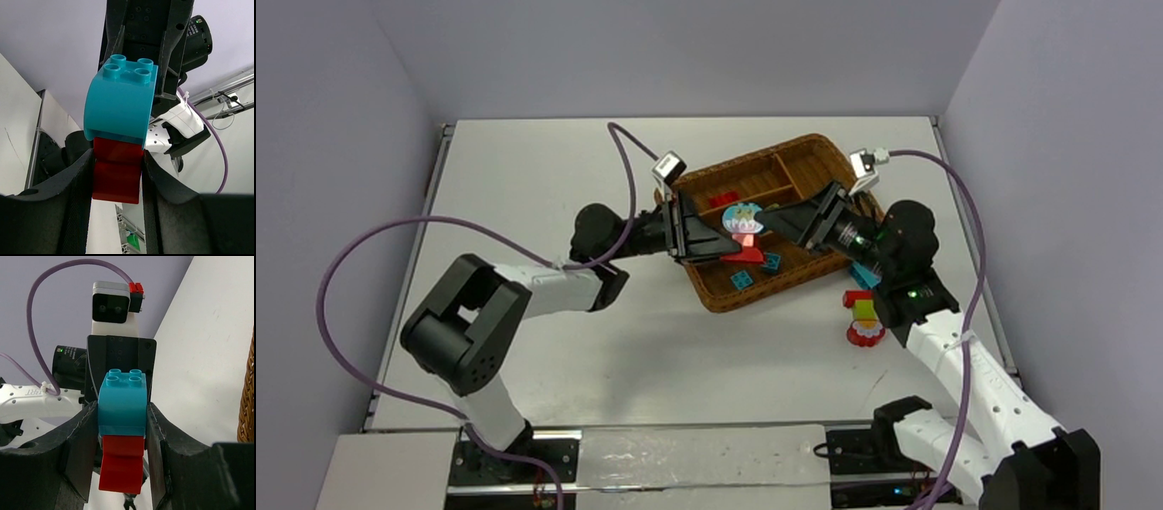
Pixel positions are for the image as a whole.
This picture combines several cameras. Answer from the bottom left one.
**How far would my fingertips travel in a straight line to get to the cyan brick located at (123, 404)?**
0.9 centimeters.

